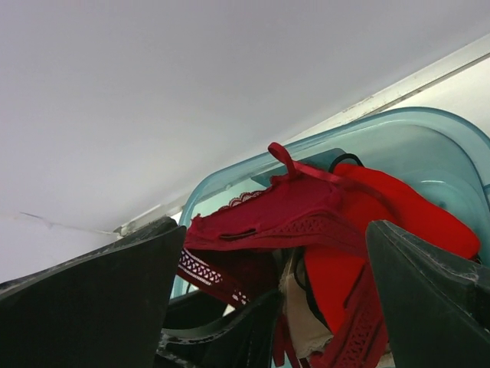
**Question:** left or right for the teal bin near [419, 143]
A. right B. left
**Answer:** A

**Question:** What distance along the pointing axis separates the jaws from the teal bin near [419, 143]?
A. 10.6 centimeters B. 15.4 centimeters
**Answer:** A

